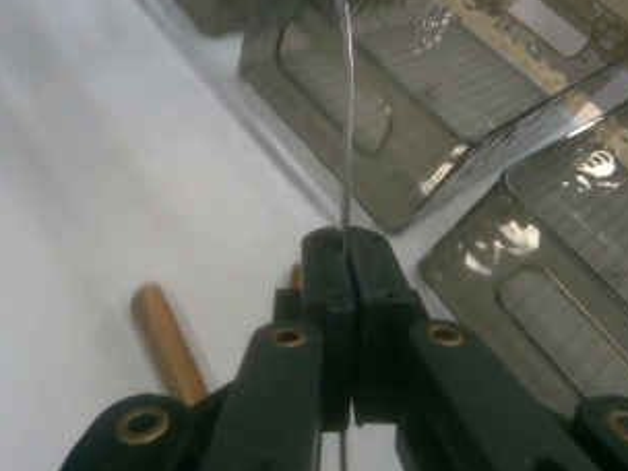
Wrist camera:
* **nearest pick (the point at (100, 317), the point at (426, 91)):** point at (100, 317)
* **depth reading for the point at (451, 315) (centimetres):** 24
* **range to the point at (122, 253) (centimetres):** 20
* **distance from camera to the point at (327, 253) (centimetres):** 10
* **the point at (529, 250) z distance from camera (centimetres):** 19
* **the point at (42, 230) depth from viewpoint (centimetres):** 19
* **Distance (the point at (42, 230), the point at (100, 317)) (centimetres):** 5
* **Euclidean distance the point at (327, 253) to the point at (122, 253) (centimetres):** 14
